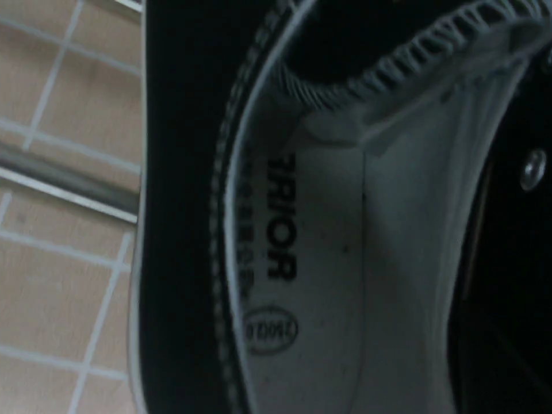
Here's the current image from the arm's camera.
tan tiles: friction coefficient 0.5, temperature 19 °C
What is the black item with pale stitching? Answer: It is a shoe, seen close up from its opening.
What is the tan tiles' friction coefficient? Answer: The tan tiles' friction coefficient is 0.5.
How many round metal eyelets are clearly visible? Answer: Just one.
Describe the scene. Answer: A close, dim view looks into a black shoe with a pale insole that has dark printing on it. On the left, metal bars show in front of a tan tiled surface with light grout lines.
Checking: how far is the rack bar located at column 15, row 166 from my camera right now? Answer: 8.4 inches.
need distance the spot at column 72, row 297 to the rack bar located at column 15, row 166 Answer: 2.3 inches.
